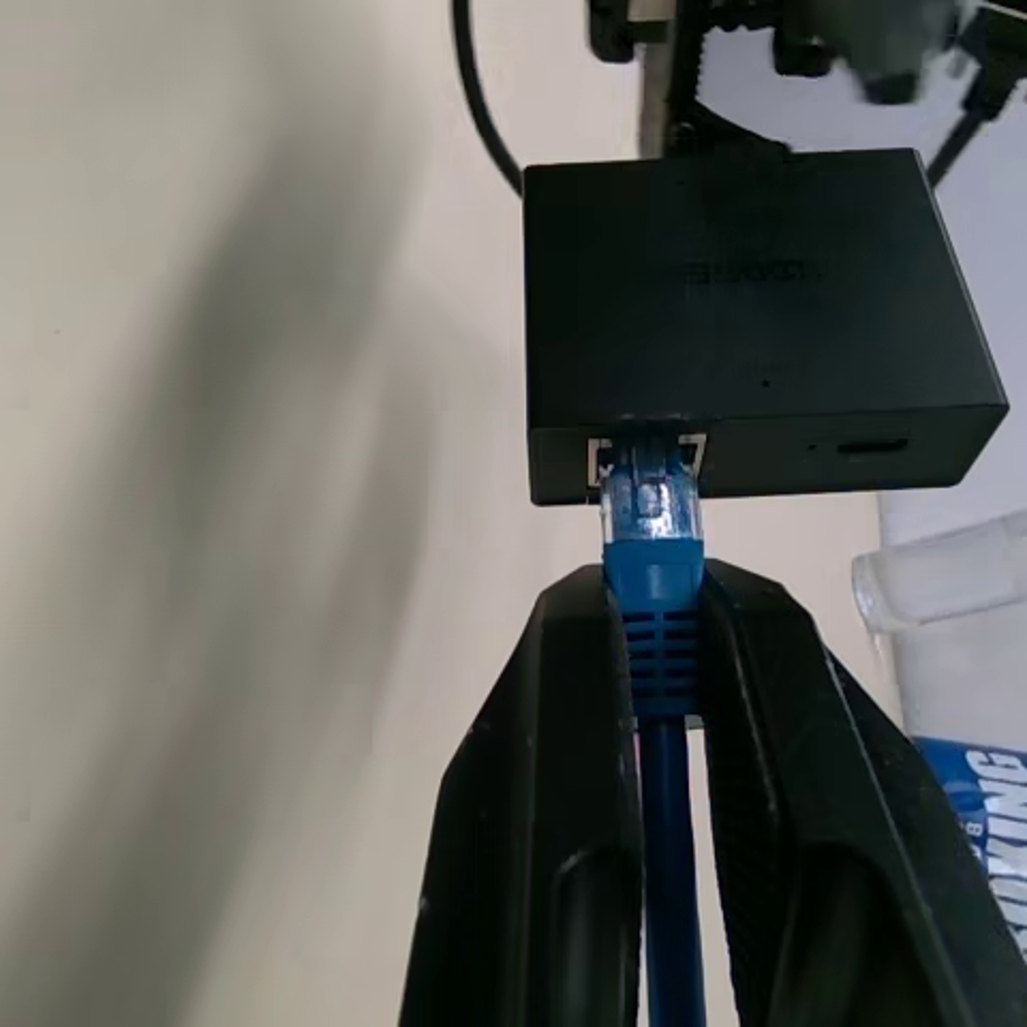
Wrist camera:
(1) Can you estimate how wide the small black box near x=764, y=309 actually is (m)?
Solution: 0.058 m.
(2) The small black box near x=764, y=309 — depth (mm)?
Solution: 111 mm.
